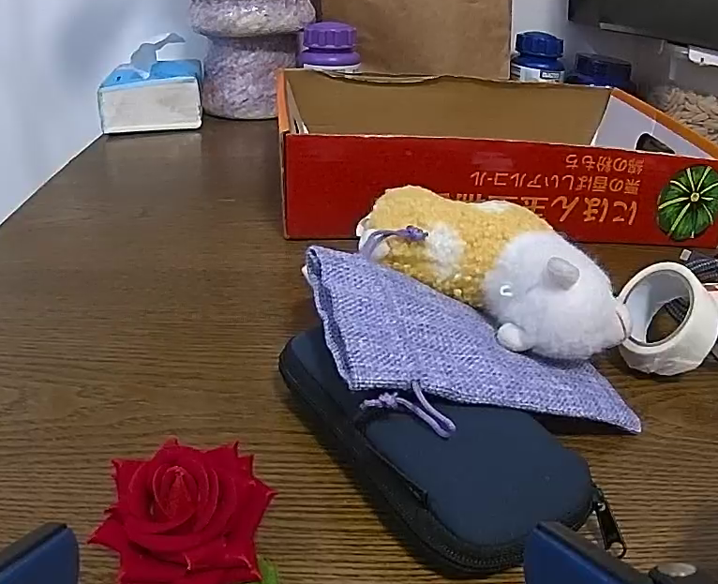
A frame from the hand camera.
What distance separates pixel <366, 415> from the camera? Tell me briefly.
The camera is separated from pixel <366, 415> by 0.251 metres.
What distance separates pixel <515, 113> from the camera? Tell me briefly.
The camera is separated from pixel <515, 113> by 0.648 metres.
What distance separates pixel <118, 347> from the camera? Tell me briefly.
The camera is separated from pixel <118, 347> by 0.335 metres.
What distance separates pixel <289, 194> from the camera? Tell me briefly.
The camera is separated from pixel <289, 194> by 0.431 metres.
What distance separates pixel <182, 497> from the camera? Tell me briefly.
The camera is separated from pixel <182, 497> by 0.203 metres.
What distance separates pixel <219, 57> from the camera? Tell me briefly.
The camera is separated from pixel <219, 57> by 0.700 metres.
